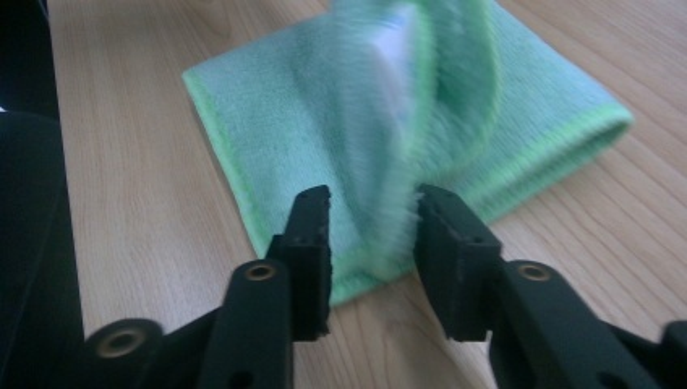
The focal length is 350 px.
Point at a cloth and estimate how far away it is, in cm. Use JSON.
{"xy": [268, 106], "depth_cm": 14.9}
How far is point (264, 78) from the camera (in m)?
0.153
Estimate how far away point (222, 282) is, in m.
0.129
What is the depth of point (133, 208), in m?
0.151
